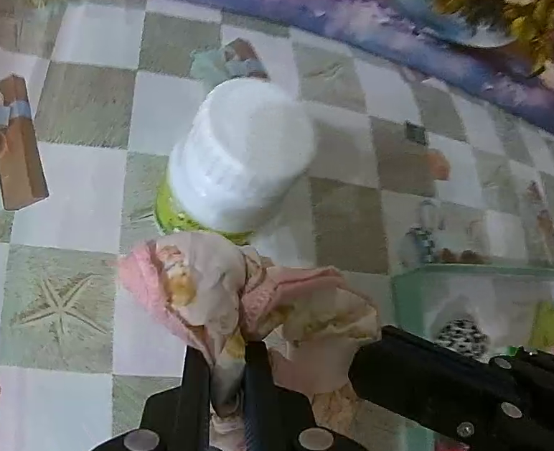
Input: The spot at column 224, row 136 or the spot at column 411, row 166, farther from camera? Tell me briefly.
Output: Probably the spot at column 411, row 166.
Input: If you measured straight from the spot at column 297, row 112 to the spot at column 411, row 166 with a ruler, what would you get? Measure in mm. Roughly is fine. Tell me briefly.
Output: Looks like 198 millimeters.
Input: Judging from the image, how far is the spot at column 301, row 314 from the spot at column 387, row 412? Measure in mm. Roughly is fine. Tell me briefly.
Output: Roughly 184 millimeters.
